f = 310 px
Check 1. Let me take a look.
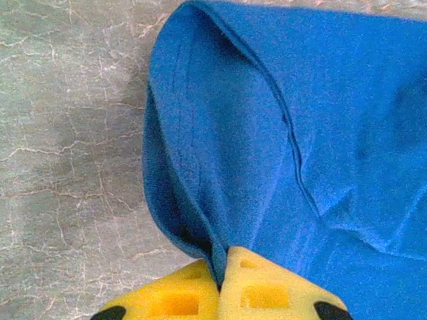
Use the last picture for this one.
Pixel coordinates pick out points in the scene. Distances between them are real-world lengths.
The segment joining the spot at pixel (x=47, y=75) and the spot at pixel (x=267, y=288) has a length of 151 millimeters.
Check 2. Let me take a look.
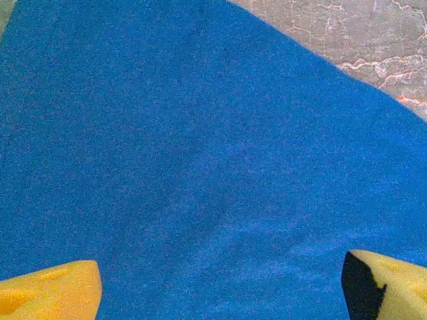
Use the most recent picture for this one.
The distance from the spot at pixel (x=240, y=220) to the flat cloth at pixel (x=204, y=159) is 44 millimeters.
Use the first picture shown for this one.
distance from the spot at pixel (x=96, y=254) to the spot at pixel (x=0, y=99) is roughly 96 millimeters
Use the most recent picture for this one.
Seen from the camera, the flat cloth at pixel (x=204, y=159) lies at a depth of 178 millimeters.
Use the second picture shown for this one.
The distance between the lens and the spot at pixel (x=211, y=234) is 185 millimeters.
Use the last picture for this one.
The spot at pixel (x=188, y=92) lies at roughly 171 millimeters from the camera.
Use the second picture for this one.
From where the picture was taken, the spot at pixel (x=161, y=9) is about 161 millimeters away.
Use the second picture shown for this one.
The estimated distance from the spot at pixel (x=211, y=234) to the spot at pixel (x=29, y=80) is 126 millimeters.
